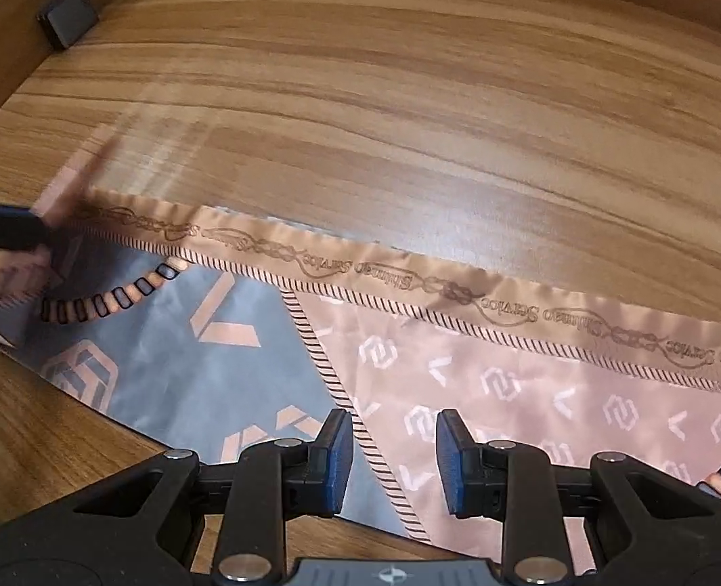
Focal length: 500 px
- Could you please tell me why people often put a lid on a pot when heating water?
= A lid keeps heat in, so the water boils faster and uses less energy.
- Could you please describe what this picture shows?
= A black gripper is in front of a pink and blue-grey printed cloth lying on a wood-grain surface, with a blurred object at the left.
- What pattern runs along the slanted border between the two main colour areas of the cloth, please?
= Short dark stripes
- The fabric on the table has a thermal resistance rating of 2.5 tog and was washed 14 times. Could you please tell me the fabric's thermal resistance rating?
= The fabric's thermal resistance rating is 2.5 tog.
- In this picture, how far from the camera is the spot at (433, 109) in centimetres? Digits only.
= 31.0
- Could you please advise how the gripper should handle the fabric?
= Grip it gently by an edge and lift it slowly so it doesn't snag or crease.
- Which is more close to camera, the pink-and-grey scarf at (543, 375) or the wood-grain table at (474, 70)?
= pink-and-grey scarf
